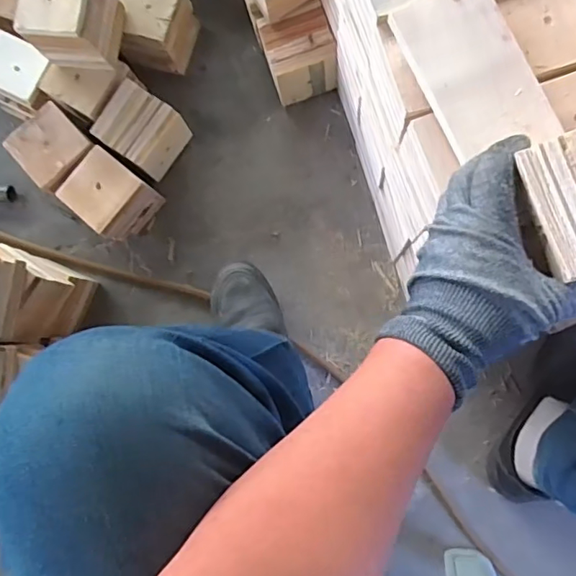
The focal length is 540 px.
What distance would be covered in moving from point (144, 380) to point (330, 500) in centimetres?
11.4

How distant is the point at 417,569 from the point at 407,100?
1.920ft

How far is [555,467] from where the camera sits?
605mm

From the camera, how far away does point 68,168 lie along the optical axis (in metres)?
0.751

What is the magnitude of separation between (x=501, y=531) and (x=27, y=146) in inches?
33.31

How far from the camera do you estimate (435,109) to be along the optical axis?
46.6 cm

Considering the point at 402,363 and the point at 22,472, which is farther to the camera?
the point at 402,363

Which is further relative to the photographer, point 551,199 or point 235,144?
point 235,144

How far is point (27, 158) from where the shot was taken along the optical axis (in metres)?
0.760

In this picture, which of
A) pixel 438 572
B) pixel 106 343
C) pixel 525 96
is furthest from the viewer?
pixel 438 572

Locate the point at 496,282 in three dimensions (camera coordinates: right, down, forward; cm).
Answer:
(13.6, -0.4, 35.2)

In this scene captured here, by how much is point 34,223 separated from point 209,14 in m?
0.440

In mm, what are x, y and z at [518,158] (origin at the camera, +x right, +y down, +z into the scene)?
(156, -88, 366)

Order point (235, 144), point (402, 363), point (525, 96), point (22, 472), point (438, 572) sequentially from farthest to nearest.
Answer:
point (235, 144) > point (438, 572) > point (525, 96) > point (402, 363) > point (22, 472)

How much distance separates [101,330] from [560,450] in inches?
20.80

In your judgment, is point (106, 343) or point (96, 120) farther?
point (96, 120)

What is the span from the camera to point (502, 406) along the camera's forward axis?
2.436 feet

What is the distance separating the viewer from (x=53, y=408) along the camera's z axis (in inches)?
10.53

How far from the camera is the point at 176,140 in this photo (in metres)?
0.800

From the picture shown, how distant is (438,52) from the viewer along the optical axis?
0.464m

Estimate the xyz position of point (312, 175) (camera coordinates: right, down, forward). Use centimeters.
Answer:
(3.7, -16.8, 80.4)

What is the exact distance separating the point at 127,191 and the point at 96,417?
1.703 feet

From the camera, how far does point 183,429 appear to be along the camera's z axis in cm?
28.8
